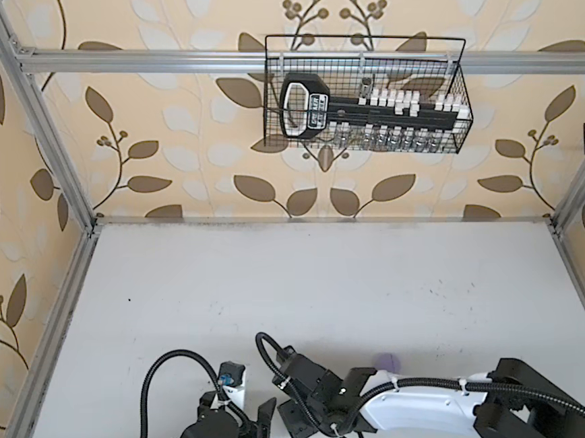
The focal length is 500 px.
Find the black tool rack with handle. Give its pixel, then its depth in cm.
(307, 107), 84.7 cm
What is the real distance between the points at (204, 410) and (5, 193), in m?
0.60
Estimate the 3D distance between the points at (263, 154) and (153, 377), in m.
0.59
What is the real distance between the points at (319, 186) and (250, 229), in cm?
19.9
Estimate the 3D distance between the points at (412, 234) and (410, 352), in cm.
35.2
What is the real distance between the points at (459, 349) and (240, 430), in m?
0.49
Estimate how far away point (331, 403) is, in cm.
68.1
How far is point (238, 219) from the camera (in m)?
1.23
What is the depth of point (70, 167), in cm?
114.3
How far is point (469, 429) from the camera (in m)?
0.51
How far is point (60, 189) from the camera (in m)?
1.16
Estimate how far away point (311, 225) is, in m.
1.24
